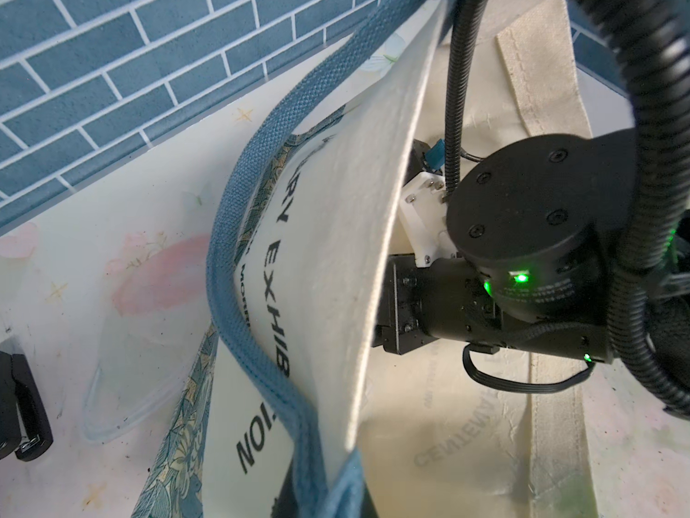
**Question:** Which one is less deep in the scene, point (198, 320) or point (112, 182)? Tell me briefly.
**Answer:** Point (198, 320), I think.

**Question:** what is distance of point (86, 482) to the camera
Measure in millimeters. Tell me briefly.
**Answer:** The camera is 269 mm from point (86, 482).

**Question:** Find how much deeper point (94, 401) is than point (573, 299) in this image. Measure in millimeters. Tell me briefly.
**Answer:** Roughly 177 mm farther from the camera.

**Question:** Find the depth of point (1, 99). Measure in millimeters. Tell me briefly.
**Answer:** 323 mm from the camera.

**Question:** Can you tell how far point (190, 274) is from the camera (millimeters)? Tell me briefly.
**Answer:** It's about 361 mm away.

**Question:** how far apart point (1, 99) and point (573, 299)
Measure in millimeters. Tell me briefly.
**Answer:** Best guess: 537 mm.

